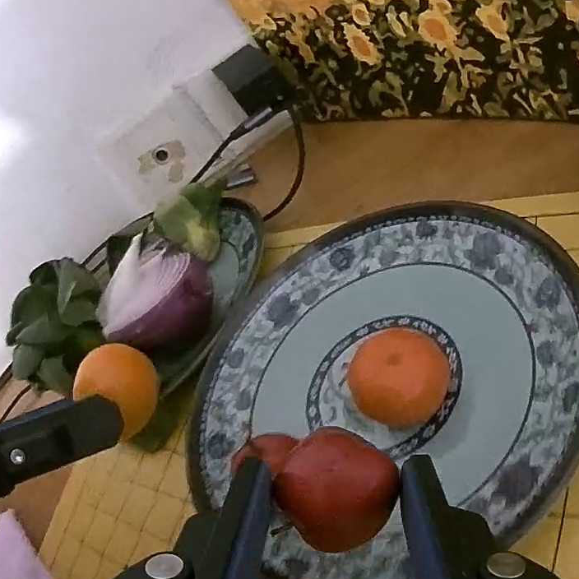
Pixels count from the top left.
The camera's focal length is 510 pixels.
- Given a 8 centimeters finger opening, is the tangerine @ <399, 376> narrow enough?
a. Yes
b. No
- a. Yes
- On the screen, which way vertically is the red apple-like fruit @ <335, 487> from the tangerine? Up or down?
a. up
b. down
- b. down
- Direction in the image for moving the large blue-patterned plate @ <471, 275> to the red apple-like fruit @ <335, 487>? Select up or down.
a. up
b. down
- b. down
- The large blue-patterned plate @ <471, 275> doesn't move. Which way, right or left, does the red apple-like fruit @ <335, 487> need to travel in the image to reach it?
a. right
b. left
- a. right
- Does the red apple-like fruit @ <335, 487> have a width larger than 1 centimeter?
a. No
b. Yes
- b. Yes
